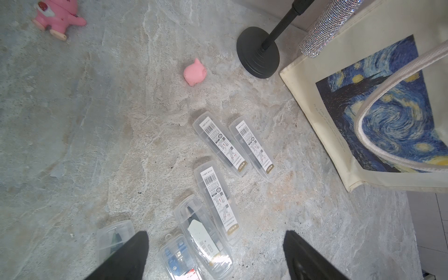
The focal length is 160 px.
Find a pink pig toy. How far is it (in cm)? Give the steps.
Location: (195, 72)
Opposite edges: (186, 80), (203, 66)
Size in the image = √((203 - 186)² + (80 - 66)²) = 22 px
Physical size ≈ 3.9 cm
Distance = focal length · physical size / size in the image = 160 · 3.9 / 22 = 28.4 cm
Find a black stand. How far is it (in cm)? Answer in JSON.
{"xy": [257, 50], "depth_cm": 35.1}
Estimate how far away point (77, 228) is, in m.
0.201
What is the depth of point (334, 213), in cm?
38.7
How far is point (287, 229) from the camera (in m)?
0.327
